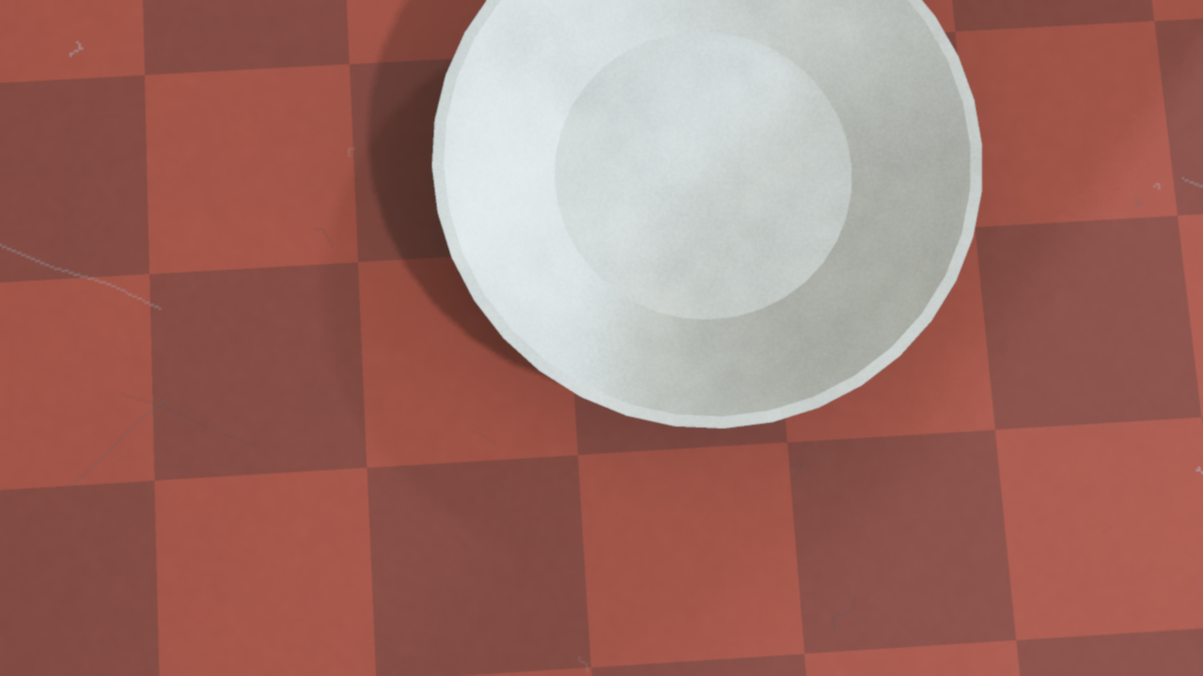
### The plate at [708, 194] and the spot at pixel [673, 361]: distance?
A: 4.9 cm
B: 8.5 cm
A

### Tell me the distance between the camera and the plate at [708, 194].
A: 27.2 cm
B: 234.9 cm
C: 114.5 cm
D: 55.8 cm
D

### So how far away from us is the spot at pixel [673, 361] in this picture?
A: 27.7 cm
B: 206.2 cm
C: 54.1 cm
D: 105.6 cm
C

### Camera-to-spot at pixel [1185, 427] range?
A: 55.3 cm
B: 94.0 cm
A

